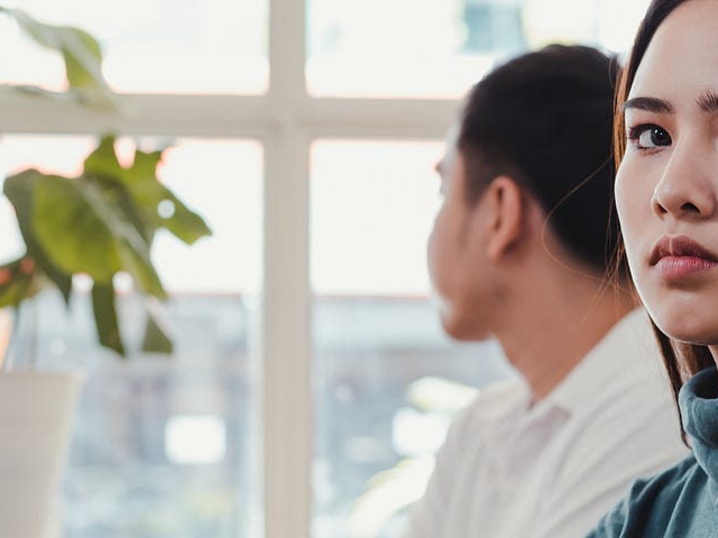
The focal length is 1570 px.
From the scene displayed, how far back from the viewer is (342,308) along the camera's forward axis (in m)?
3.23

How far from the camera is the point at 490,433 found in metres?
2.06

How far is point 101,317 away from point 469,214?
3.15 feet

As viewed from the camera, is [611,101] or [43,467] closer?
[611,101]

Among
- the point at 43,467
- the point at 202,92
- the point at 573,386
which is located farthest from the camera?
the point at 202,92

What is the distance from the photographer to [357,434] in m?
3.22

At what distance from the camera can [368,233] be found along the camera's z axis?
324 cm

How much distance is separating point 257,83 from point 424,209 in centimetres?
43

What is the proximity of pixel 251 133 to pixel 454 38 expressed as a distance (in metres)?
0.49

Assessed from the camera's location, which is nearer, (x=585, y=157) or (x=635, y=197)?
(x=635, y=197)

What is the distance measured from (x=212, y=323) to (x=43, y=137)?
506 mm

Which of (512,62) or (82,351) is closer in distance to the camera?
(512,62)

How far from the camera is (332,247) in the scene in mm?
3219

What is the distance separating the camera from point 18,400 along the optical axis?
2581 mm

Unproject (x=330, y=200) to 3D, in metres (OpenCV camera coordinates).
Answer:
(-0.06, -0.14, 3.22)

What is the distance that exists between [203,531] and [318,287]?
0.55 m

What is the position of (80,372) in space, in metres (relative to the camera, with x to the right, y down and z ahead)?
(-0.48, 0.18, 2.70)

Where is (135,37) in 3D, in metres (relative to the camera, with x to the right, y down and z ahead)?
(-0.46, -0.48, 3.23)

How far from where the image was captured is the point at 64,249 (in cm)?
259

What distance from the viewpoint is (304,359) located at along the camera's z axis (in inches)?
124

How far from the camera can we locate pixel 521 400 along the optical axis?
2.05 meters

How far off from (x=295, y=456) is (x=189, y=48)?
863mm

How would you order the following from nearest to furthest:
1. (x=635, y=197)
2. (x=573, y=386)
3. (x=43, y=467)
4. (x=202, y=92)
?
(x=635, y=197), (x=573, y=386), (x=43, y=467), (x=202, y=92)
